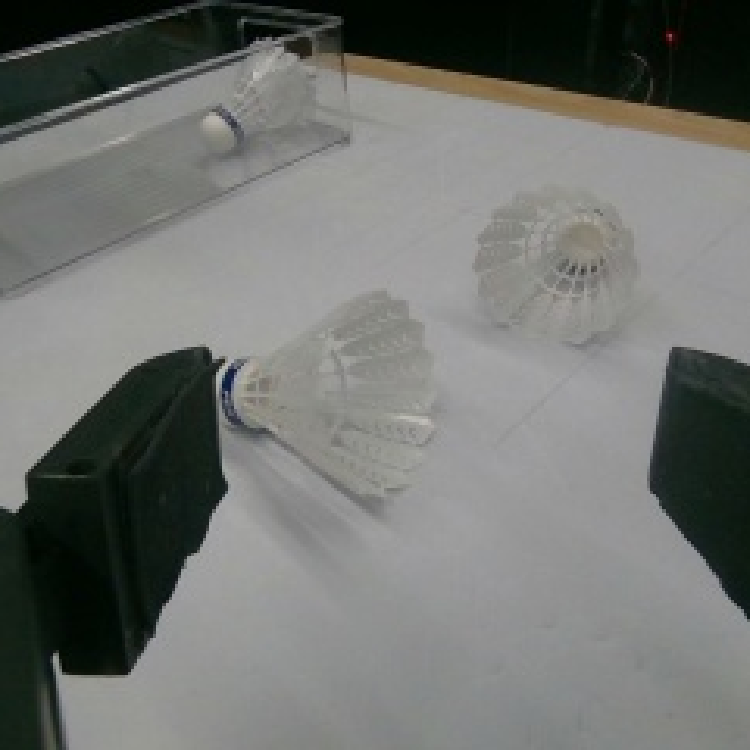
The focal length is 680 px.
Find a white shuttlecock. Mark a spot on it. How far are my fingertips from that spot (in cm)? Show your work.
Where the fingertips would meet: at (431, 397), depth ≈ 11.0 cm
White shuttlecock: at (557, 260), depth ≈ 26.4 cm
Ahead = object depth - fingertip depth = 26.4 - 11.0 = 15.4 cm
Right of the fingertips ≈ 6.2 cm
Down from the fingertips ≈ -4.8 cm
Total distance = sqrt(ahead^2 + right^2 + down^2) = sqrt(15.4^2 + 6.2^2 + (-4.8)^2) = 17.3 cm
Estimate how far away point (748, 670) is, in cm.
17.0
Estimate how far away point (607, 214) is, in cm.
25.1
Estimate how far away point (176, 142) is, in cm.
37.6
